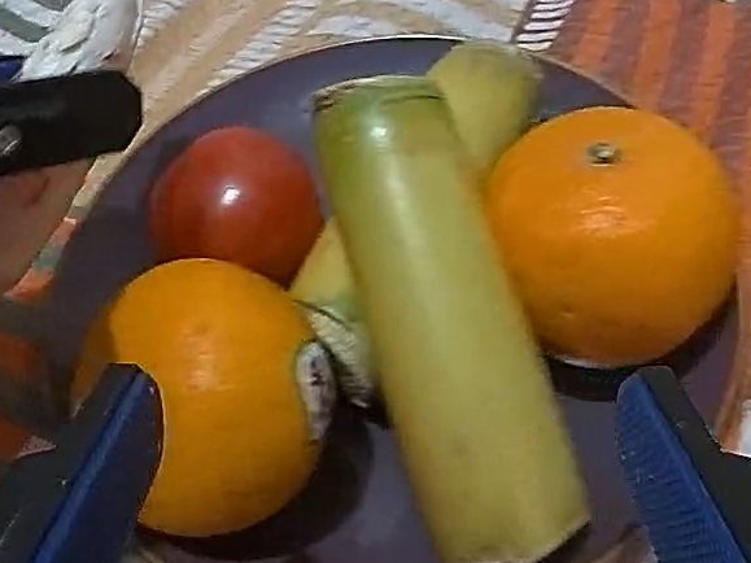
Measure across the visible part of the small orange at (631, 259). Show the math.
Physical size ≈ 6.3 cm
Edges: (574, 111), (668, 353)
Size in the image = √((668 - 574)² + (353 - 111)²) = 260 px
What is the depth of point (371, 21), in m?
0.311
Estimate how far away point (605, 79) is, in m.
0.282
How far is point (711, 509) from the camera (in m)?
0.080
